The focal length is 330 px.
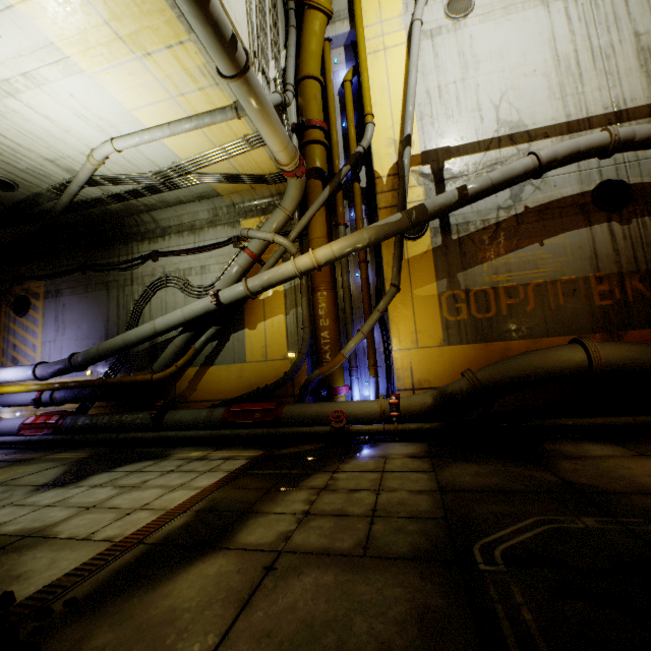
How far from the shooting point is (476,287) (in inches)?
331

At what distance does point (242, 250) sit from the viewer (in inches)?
366

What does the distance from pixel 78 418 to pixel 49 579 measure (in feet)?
27.6

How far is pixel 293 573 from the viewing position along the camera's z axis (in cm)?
259

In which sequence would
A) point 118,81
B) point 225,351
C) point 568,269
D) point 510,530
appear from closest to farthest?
1. point 510,530
2. point 118,81
3. point 568,269
4. point 225,351

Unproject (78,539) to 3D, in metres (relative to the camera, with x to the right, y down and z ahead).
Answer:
(-2.61, 2.27, 3.45)

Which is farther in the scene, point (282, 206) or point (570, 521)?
point (282, 206)

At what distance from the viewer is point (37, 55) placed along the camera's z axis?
5473mm

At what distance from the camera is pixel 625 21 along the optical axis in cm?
827

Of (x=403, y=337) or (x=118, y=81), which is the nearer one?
(x=118, y=81)

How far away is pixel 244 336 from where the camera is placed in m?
9.84

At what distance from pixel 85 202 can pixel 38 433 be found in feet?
22.9

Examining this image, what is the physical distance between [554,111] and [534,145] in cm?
102

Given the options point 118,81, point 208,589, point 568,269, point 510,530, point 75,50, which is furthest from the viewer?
point 568,269

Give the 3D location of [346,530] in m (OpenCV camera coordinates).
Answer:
(0.21, 2.02, 3.21)

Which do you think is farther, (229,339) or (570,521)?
(229,339)

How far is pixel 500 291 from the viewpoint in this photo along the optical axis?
8258 millimetres

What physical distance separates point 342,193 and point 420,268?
3286mm

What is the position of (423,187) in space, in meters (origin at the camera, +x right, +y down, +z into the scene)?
(2.73, -3.83, 9.04)

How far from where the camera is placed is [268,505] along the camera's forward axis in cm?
398

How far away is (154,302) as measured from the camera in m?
10.8

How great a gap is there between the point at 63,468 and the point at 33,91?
731 centimetres

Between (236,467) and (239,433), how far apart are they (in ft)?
6.78
